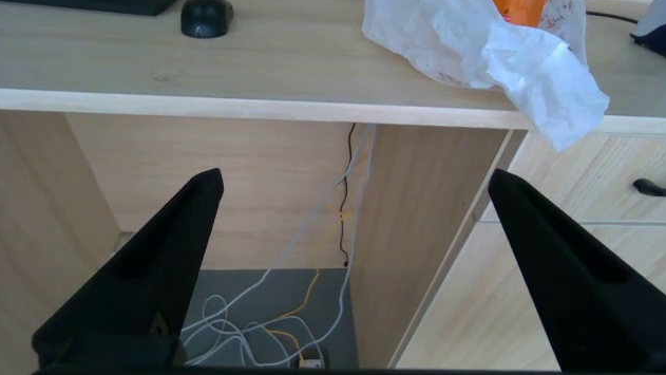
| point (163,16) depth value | 42.4 centimetres. |
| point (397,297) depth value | 70.7 centimetres. |
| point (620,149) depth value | 36.3 centimetres. |
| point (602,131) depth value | 33.9 centimetres. |
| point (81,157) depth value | 85.3 centimetres. |
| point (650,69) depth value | 44.1 centimetres. |
